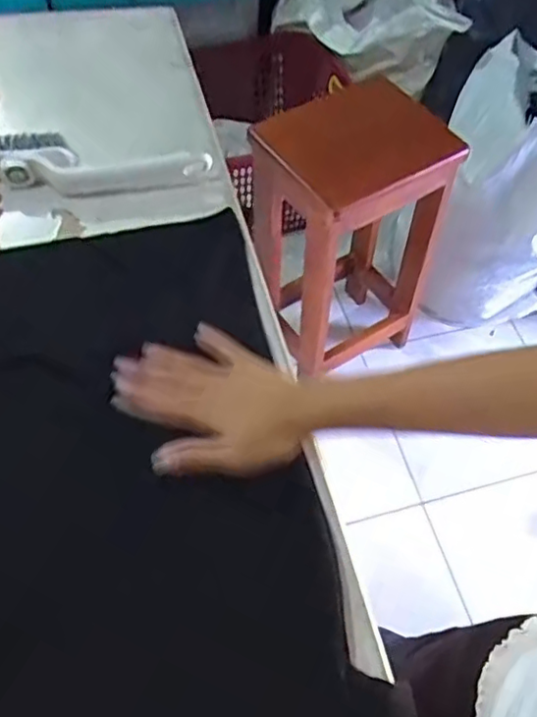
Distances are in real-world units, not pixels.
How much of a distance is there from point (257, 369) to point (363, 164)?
2.719ft

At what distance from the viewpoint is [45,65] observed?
0.76 metres

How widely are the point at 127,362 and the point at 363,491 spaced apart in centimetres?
88.7

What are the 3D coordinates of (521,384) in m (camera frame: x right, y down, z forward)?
(0.153, 0.016, 0.372)

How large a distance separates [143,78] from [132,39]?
2.70 inches

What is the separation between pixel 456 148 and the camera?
3.496 feet

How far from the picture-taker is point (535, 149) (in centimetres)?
123.9

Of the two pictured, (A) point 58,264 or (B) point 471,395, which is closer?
(B) point 471,395

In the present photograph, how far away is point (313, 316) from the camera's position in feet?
4.06

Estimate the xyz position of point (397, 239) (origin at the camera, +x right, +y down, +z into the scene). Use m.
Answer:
(0.319, -0.289, 1.571)

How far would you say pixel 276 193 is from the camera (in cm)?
117.6

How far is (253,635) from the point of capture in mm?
563

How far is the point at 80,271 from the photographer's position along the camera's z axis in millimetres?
566

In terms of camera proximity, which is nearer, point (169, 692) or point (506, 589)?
point (169, 692)

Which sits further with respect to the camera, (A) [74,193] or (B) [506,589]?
(B) [506,589]

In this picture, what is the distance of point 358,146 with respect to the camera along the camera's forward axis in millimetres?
1171

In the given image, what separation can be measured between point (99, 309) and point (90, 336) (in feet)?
0.08

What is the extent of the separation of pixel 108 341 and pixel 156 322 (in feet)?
0.16

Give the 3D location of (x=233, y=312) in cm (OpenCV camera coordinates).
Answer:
(-2.7, -3.5, 52.4)

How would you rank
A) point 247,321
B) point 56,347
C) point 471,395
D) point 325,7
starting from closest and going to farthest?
point 471,395
point 247,321
point 56,347
point 325,7

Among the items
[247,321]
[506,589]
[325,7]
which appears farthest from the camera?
[325,7]

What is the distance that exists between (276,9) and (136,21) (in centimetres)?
114.8

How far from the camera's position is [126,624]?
0.57 metres
